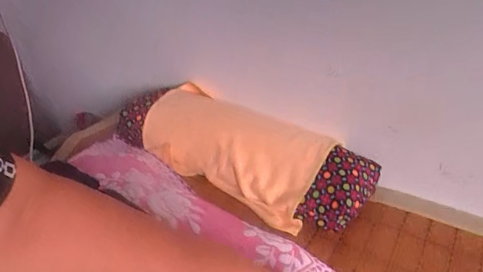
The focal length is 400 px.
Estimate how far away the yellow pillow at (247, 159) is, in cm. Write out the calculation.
Endpoints: (142, 94), (357, 214)
Actual size ≈ 37.4 cm
Apparent size = √((357 − 142)² + (214 − 94)²) = 246 px
Distance from the camera = focal length × actual size ÷ apparent size = 400 × 37.4 ÷ 246 = 60.8 cm
